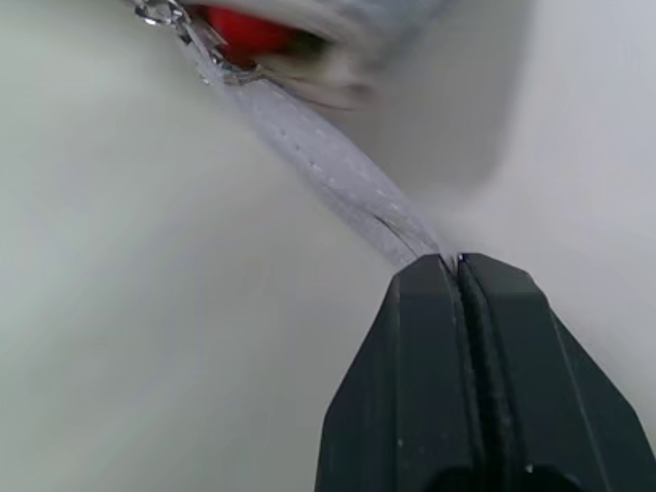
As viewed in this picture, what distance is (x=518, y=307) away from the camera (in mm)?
72

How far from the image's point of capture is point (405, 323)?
71 mm

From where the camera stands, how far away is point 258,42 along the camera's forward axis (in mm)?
117

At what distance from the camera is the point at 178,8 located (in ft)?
0.402

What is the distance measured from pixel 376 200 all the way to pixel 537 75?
2.87 inches

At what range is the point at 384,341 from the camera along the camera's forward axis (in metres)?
0.071

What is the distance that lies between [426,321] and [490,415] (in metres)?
0.013

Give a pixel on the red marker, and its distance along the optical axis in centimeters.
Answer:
[240, 33], 11.7 centimeters

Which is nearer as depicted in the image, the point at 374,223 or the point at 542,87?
the point at 374,223

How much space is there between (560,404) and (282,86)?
0.267 feet

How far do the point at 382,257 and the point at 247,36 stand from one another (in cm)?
4.8

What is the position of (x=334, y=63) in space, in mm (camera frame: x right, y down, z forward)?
(1, -32, 111)

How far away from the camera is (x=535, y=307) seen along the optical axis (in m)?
0.072

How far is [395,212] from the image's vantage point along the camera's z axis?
10.4 cm

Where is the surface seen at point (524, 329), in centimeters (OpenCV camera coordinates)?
(2.2, 0.9, 6.9)

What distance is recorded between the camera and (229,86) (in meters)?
0.124
